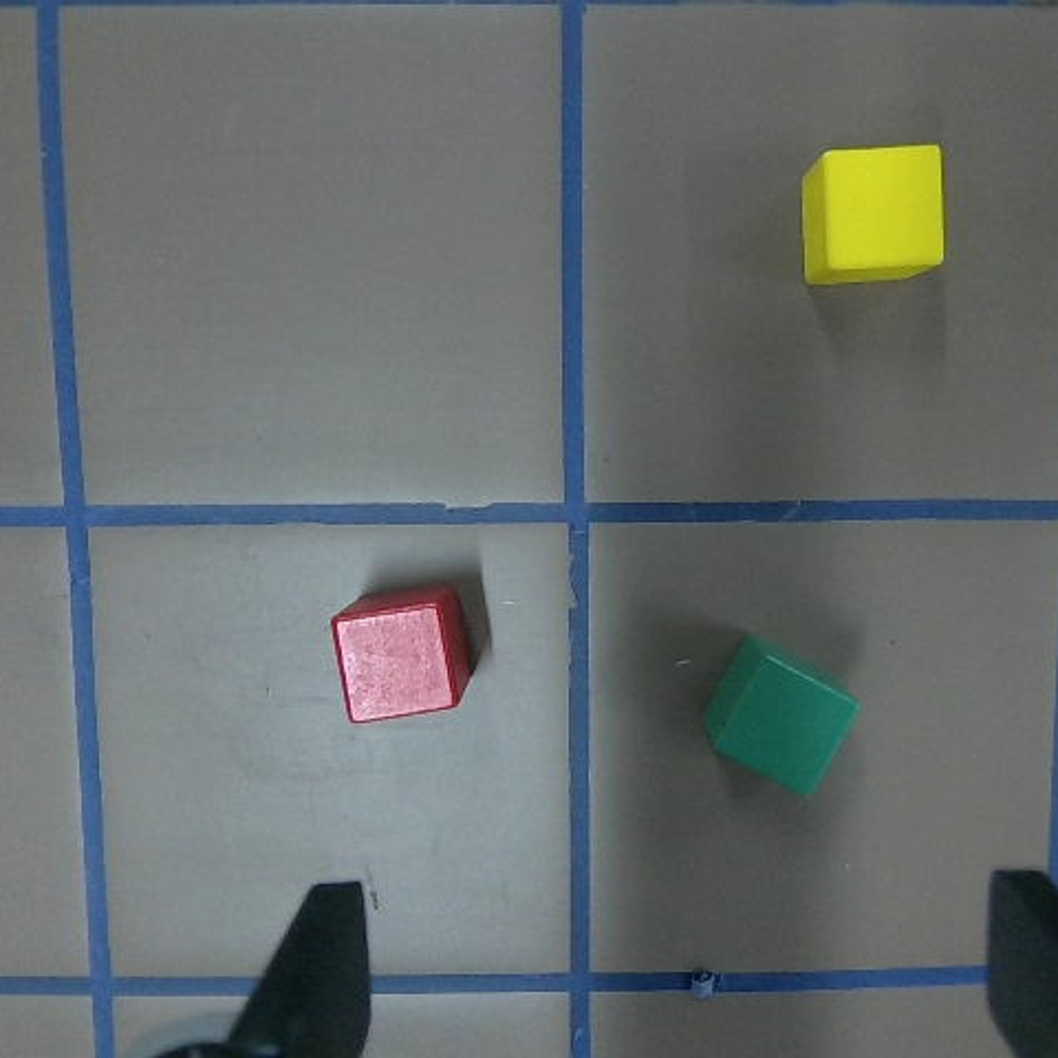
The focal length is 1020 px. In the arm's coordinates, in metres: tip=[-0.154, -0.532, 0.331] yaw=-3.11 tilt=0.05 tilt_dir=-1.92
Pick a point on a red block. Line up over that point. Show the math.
Red block: at (400, 640)
Where the gripper would land: (607, 608)
Error right in the picture: about -0.093 m
Error up in the picture: about -0.006 m
Picture right, in the arm's axes = (cos(yaw), sin(yaw)) = (cos(-3.11), sin(-3.11)) = (-1.000, -0.032)
Picture up, in the arm's axes = (-sin(yaw), cos(yaw)) = (0.032, -1.000)
Move = error right * picture right + error up * picture up = -0.093 * (-1.000, -0.032) + (-0.006) * (0.032, -1.000) = (0.093, 0.009) m
New position = tip + move = (-0.154, -0.532) + (0.093, 0.009) = (-0.061, -0.523) m
Distance to move = sqrt(0.093^2 + 0.009^2) = 0.093 m
Lined up to begin with (within 0.02 m)? 0.093 >= 0.02, so no
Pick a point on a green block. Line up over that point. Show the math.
Green block: at (783, 717)
Where the gripper would land: (607, 608)
Error right in the picture: about 0.075 m
Error up in the picture: about -0.043 m
Picture right, in the arm's axes = (cos(yaw), sin(yaw)) = (cos(-3.11), sin(-3.11)) = (-1.000, -0.032)
Picture up, in the arm's axes = (-sin(yaw), cos(yaw)) = (0.032, -1.000)
Move = error right * picture right + error up * picture up = 0.075 * (-1.000, -0.032) + (-0.043) * (0.032, -1.000) = (-0.076, 0.041) m
New position = tip + move = (-0.154, -0.532) + (-0.076, 0.041) = (-0.230, -0.491) m
Distance to move = sqrt((-0.076)^2 + 0.041^2) = 0.086 m
Lined up to begin with (within 0.02 m)? 0.086 >= 0.02, so no
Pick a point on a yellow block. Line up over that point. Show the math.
Yellow block: at (876, 197)
Where the gripper would land: (607, 608)
Error right in the picture: about 0.114 m
Error up in the picture: about 0.178 m
Picture right, in the arm's axes = (cos(yaw), sin(yaw)) = (cos(-3.11), sin(-3.11)) = (-1.000, -0.032)
Picture up, in the arm's axes = (-sin(yaw), cos(yaw)) = (0.032, -1.000)
Move = error right * picture right + error up * picture up = 0.114 * (-1.000, -0.032) + 0.178 * (0.032, -1.000) = (-0.108, -0.182) m
New position = tip + move = (-0.154, -0.532) + (-0.108, -0.182) = (-0.262, -0.714) m
Distance to move = sqrt((-0.108)^2 + (-0.182)^2) = 0.212 m
Lined up to begin with (within 0.02 m)? 0.212 >= 0.02, so no
